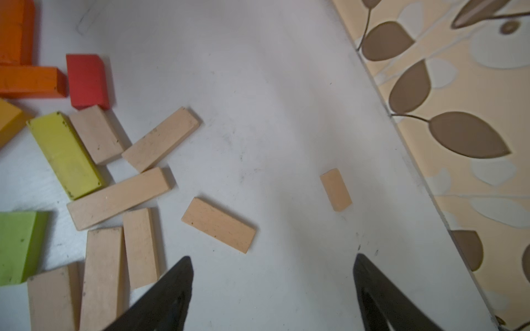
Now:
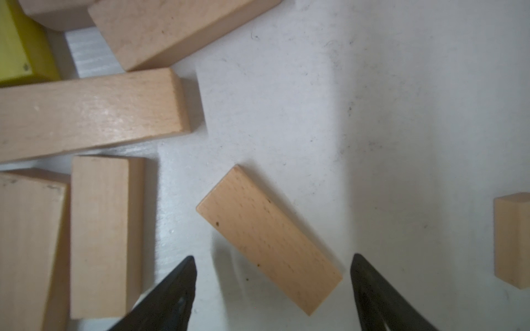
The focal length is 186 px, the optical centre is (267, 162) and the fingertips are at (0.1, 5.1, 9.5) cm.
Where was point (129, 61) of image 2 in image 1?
[141, 169]
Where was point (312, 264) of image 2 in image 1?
[240, 228]
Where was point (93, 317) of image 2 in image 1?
[142, 285]
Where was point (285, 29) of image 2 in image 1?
[203, 135]
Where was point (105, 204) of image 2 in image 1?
[140, 230]
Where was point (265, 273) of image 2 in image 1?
[219, 239]
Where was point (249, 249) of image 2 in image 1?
[209, 230]
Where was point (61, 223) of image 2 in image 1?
[121, 244]
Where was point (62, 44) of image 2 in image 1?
[105, 170]
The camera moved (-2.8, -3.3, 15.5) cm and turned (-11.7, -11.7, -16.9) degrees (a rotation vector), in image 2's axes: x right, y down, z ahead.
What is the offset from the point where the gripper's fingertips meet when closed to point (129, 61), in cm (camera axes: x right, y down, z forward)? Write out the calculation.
Match in image 1: (141, 169)
Lens distortion: small
With the camera's turn undone = (141, 169) rotated by (11.7, 11.7, 16.9) degrees = (195, 103)
Parallax in x = 195 - 129 = 66 px
Pixels from centre = 195 - 267 = -72 px
Depth = (focal length * move right - pixels from centre * move ahead) / parallax = (186 * (-2.8) - (-72) * 15.5) / 66 = (-520.8 - (-1116)) / 66 = 595.2 / 66 = 9.0 cm
Right of the camera: about -6.7 cm
Down from the camera: about -4.6 cm
Offset = (right, down, depth) - fingertips = (-6.7, -4.6, 9.0) - (0.1, 5.1, 9.5) = (-6.8, -9.7, -0.5) cm
Between the fingers? no
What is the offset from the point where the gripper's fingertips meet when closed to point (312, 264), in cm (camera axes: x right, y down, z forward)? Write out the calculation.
Match in image 1: (240, 228)
Lens distortion: small
With the camera's turn undone = (240, 228) rotated by (11.7, 11.7, 16.9) degrees = (267, 183)
Parallax in y = 183 - 264 = -81 px
Pixels from centre = 183 - 162 = 21 px
Depth = (focal length * move down - pixels from centre * move ahead) / parallax = (186 * (-3.3) - 21 * 15.5) / (-81) = (-613.8 - 325.5) / (-81) = -939.3 / (-81) = 11.6 cm
Right of the camera: about 2.8 cm
Down from the camera: about 6.0 cm
Offset = (right, down, depth) - fingertips = (2.8, 6.0, 11.6) - (0.1, 5.1, 9.5) = (2.7, 0.9, 2.1) cm
Between the fingers? maybe
